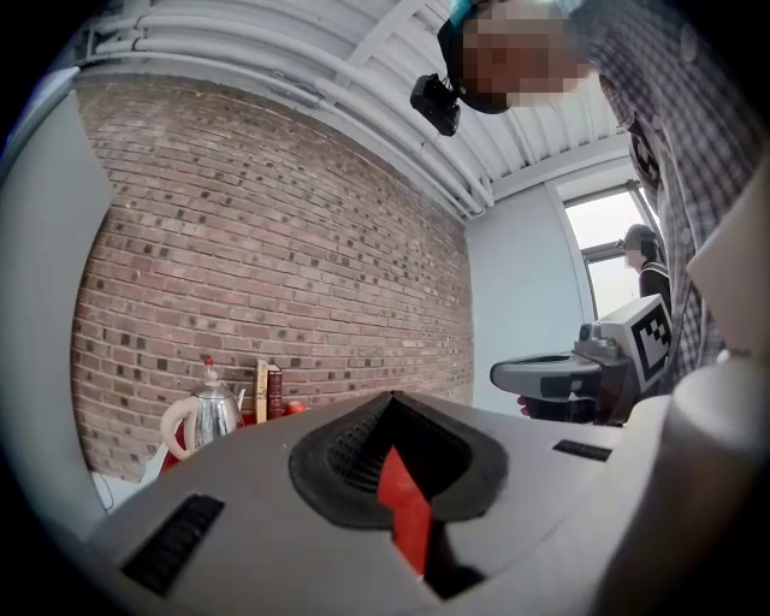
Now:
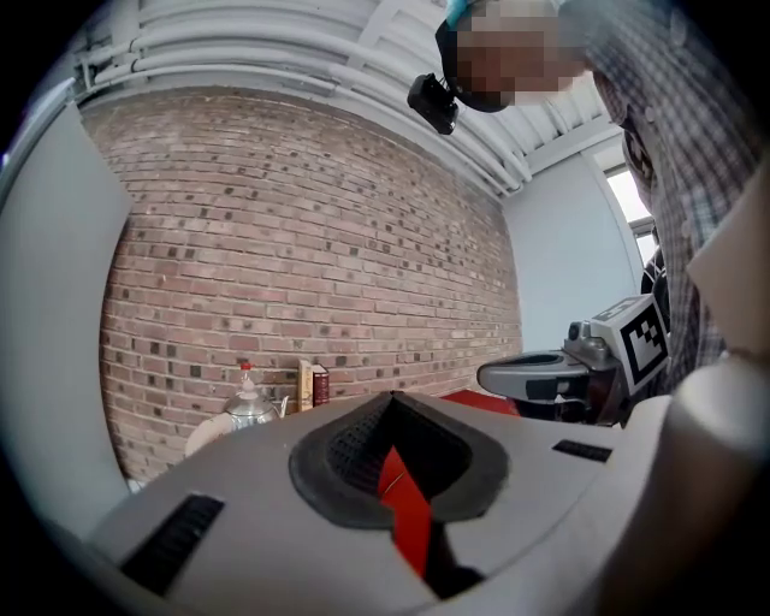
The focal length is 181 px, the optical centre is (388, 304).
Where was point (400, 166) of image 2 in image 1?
[368, 184]
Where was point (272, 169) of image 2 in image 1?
[247, 177]
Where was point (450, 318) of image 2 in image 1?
[402, 328]
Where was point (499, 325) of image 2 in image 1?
[451, 337]
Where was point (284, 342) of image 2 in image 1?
[244, 342]
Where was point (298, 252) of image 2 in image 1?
[263, 259]
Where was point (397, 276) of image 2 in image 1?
[353, 287]
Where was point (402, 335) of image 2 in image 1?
[354, 341]
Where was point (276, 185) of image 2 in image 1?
[249, 194]
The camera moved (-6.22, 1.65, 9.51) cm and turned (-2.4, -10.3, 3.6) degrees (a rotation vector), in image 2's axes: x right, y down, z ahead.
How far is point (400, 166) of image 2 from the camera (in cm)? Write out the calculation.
In image 1: (368, 184)
Lens distortion: too large to triangulate
Depth ≈ 100.6 cm
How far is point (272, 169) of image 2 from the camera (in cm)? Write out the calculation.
In image 1: (247, 177)
Lens distortion: too large to triangulate
Depth ≈ 62.2 cm
